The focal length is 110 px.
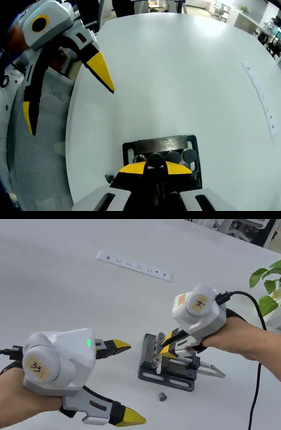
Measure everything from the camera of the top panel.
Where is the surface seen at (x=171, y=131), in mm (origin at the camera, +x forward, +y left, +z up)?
(196, -57, -49)

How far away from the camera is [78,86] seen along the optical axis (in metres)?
0.278

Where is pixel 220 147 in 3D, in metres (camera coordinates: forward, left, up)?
(0.165, -0.159, -0.085)

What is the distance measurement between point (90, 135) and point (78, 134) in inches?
1.47

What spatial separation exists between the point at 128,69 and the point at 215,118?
0.243 m

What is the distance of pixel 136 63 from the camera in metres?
0.280

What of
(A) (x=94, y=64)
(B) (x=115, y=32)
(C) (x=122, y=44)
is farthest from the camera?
(B) (x=115, y=32)

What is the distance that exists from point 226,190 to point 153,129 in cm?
21.8

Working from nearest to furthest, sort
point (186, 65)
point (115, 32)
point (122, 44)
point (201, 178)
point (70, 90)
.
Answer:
point (201, 178) < point (186, 65) < point (70, 90) < point (122, 44) < point (115, 32)

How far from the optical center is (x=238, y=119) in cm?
17.9

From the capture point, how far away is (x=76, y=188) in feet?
0.539

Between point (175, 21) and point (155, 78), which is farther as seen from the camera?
point (175, 21)

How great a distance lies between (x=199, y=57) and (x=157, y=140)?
276 millimetres

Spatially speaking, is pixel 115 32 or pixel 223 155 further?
pixel 115 32

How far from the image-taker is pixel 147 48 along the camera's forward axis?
1.004 ft

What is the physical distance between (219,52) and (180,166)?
0.396 m

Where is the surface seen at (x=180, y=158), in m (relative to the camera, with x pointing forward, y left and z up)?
(0.118, -0.049, -0.067)

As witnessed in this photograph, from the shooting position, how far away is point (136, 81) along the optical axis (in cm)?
25.5

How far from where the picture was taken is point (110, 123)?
219mm

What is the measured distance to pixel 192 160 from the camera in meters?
0.113

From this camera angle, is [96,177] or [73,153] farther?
[73,153]

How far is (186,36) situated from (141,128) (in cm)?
37.3

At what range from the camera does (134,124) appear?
0.692 feet
